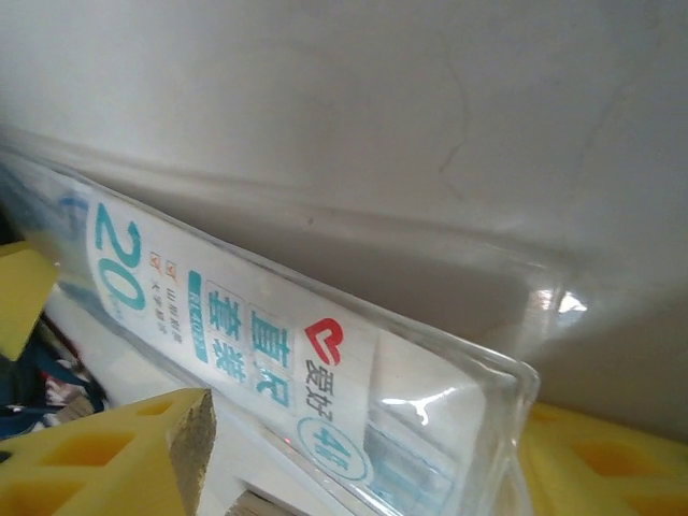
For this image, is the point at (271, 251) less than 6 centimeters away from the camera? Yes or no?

no

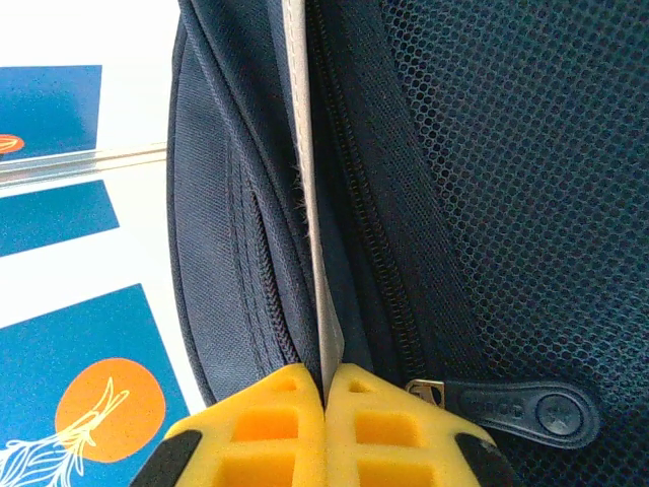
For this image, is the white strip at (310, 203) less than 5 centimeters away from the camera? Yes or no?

no

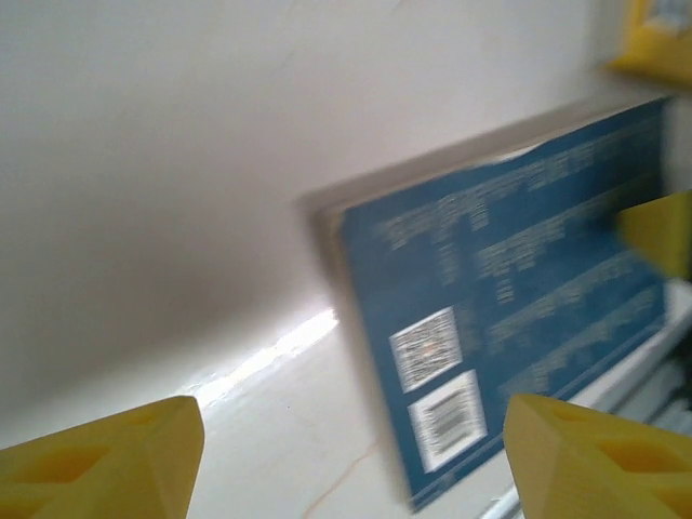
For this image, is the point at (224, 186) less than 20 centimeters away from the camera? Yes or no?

yes

